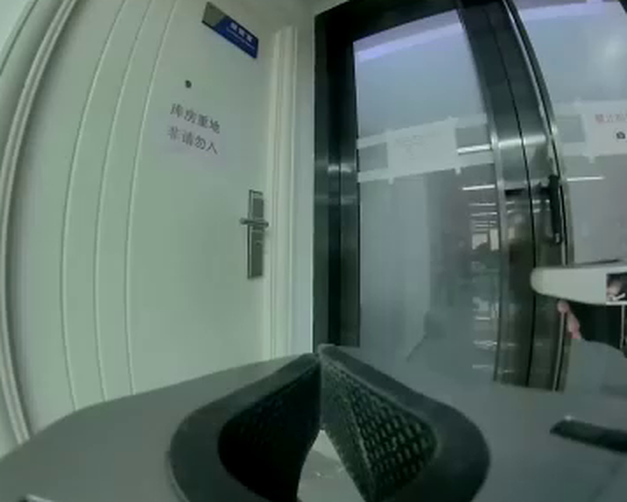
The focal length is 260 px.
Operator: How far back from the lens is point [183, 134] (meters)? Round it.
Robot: ~0.73 meters.
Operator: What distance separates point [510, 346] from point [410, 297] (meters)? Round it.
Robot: ~0.47 meters.
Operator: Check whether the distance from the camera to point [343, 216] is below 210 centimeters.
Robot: Yes.
